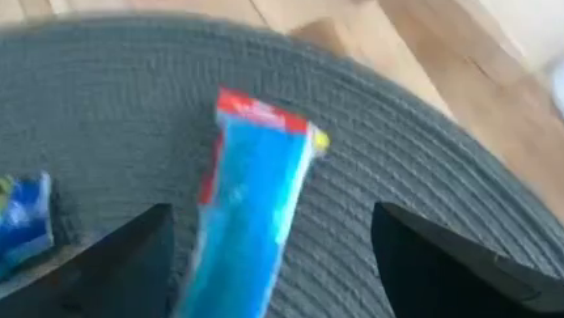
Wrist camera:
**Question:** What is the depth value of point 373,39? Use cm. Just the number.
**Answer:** 19.4

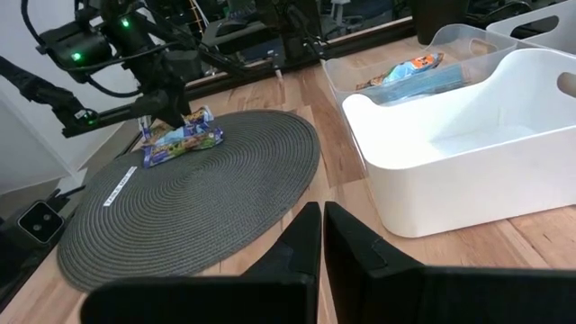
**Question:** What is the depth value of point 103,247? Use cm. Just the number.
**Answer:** 34.0

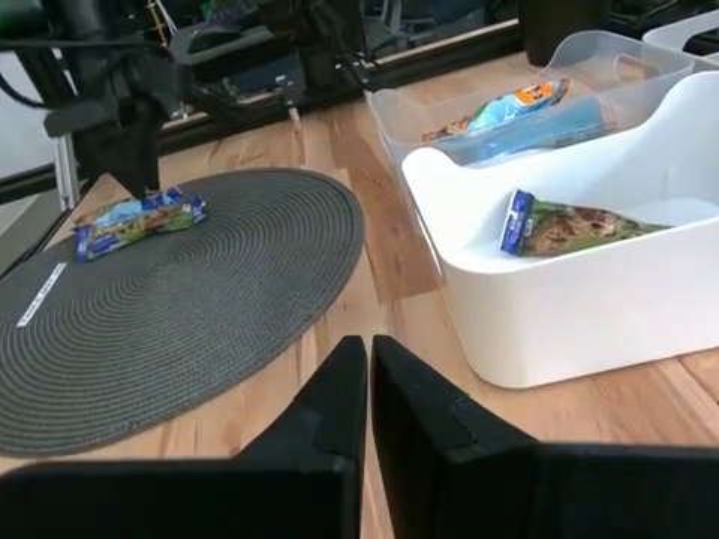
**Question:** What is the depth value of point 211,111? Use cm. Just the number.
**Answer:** 70.5

